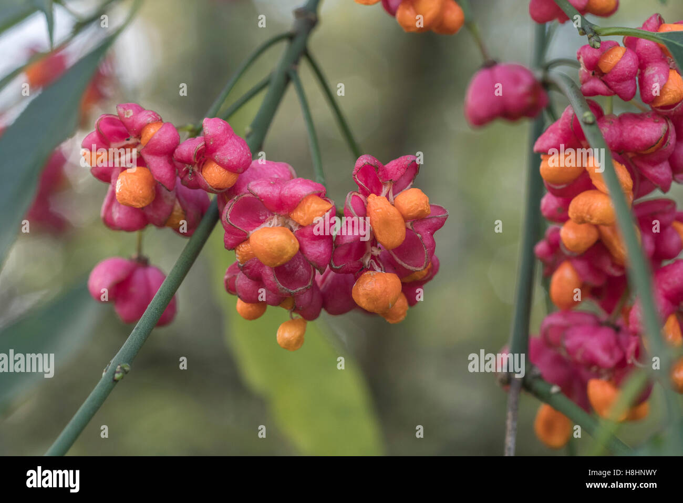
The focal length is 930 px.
The depth of the surface at column 415, row 241 is 11.6 centimetres.
The depth of the orange aril near column 386, row 222 is 11.1 centimetres.
As the crow flies, the cluster of pink fruit near column 262, row 223 to the orange aril near column 386, row 222 is 1.5 centimetres.
Along the camera's viewing axis, the surface at column 620, row 124 is 12.2 centimetres out.
The distance from the camera to the green stem near column 525, row 257 is 14.8 centimetres.
Seen from the camera, the cluster of pink fruit near column 262, row 223 lies at a depth of 11.4 centimetres.
Looking through the camera, the surface at column 568, row 180 is about 12.2 centimetres away.
